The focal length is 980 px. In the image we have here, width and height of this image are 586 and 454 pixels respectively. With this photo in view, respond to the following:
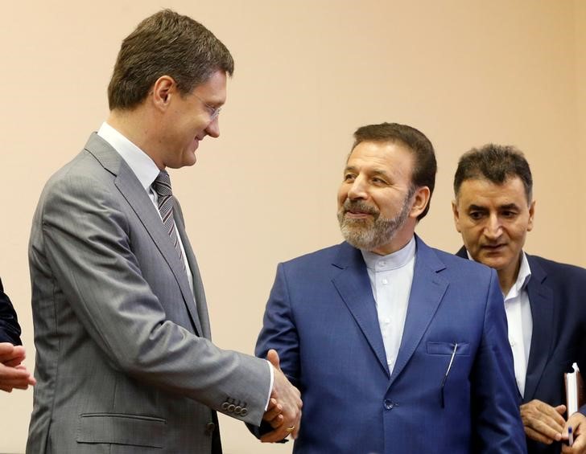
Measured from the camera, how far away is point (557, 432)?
2967 millimetres

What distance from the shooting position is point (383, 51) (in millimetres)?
4883

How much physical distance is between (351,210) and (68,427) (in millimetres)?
1131

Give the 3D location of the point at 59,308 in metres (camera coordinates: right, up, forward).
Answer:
(-0.54, -0.19, 2.27)

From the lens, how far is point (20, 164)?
4.00 metres

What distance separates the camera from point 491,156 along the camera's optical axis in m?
3.49

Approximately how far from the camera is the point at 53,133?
13.4ft

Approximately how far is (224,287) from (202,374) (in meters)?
2.17

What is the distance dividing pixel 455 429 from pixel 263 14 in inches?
97.8

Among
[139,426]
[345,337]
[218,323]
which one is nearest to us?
[139,426]

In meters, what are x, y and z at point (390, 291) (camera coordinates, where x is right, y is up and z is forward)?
(0.29, -0.19, 2.89)

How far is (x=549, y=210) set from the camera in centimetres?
525

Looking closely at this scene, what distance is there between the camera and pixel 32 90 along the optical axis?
404 centimetres

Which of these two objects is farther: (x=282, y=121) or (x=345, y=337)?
(x=282, y=121)

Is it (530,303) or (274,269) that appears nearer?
(530,303)

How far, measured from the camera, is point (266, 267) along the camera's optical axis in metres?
4.50

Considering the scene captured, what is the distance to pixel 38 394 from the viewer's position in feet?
7.50

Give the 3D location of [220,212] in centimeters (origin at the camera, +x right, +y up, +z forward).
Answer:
(-33, 7, 440)

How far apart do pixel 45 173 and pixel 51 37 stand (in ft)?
1.91

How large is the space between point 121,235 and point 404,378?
927 millimetres

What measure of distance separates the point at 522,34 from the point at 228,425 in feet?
8.52

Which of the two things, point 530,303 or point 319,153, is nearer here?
point 530,303

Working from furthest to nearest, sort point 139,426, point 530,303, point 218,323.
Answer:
1. point 218,323
2. point 530,303
3. point 139,426
